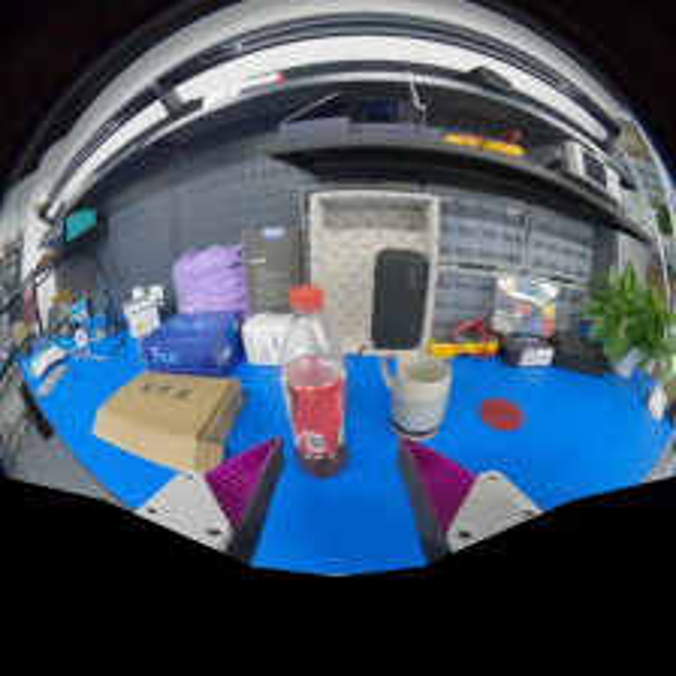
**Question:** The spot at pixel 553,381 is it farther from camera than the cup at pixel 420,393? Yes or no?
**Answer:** Yes

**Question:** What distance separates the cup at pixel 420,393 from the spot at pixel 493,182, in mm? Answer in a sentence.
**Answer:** Measured point to point, the cup at pixel 420,393 and the spot at pixel 493,182 are 679 mm apart.

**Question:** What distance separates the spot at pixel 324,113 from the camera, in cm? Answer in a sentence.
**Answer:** The estimated depth of the spot at pixel 324,113 from the camera is 41.9 cm.

